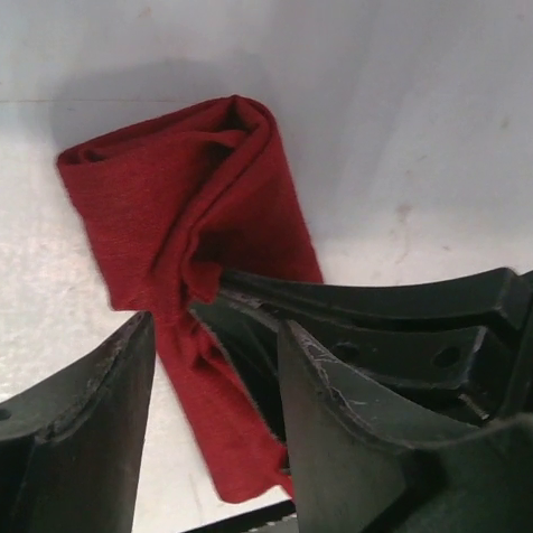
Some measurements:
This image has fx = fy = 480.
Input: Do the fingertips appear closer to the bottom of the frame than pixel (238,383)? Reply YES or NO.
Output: NO
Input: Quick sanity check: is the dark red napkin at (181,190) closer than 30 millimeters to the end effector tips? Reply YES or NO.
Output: NO
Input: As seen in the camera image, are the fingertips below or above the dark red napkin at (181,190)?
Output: below
